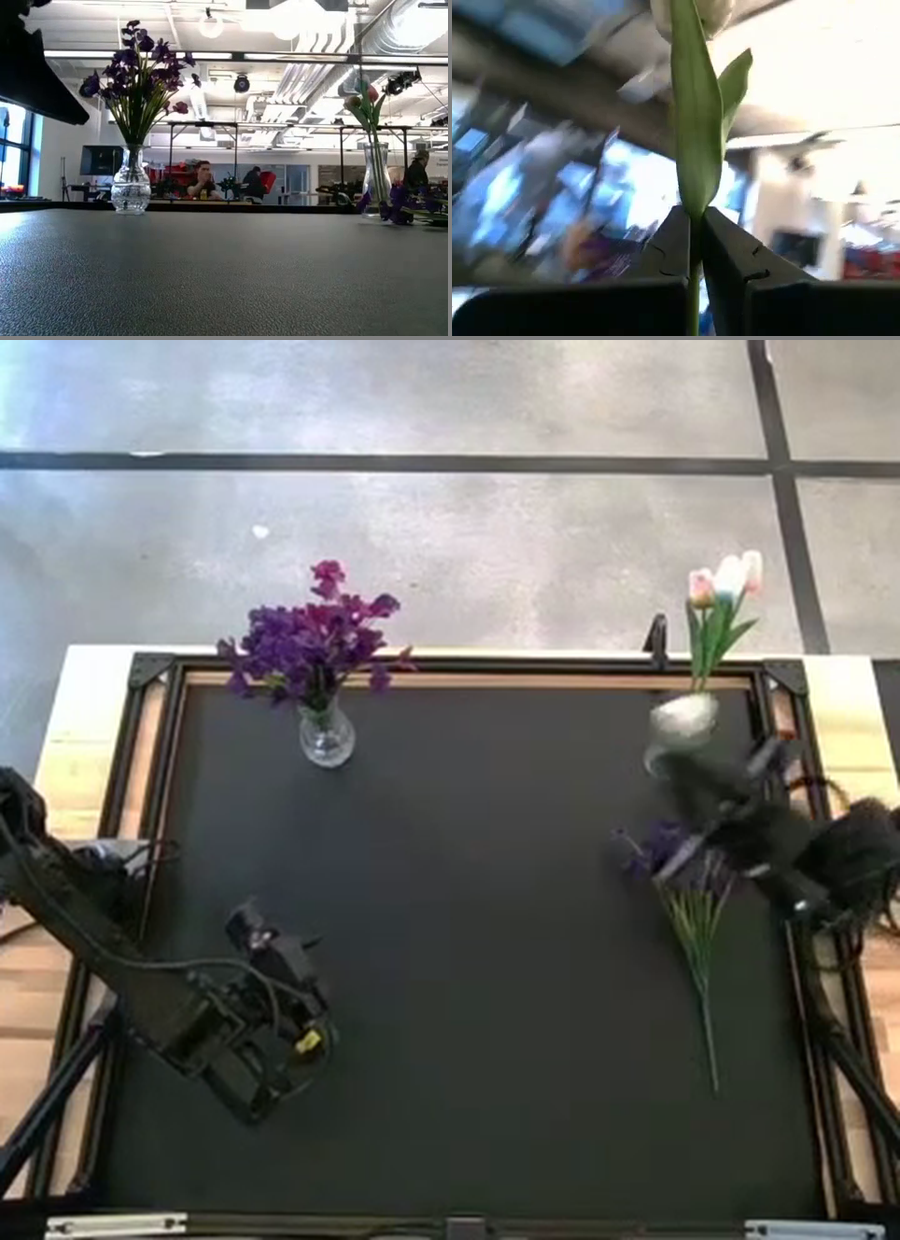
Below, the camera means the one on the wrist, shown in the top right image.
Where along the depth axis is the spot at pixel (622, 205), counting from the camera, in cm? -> Depth: 301.8 cm.
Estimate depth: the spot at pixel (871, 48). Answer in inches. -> Approximately 90.6 in.
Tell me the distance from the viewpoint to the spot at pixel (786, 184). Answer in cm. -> Approximately 376.3 cm.
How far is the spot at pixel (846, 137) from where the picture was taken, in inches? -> Around 119.5 in.
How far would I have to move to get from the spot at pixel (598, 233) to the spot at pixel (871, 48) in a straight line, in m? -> My estimate is 2.658 m.
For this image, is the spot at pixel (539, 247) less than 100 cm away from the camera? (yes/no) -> no
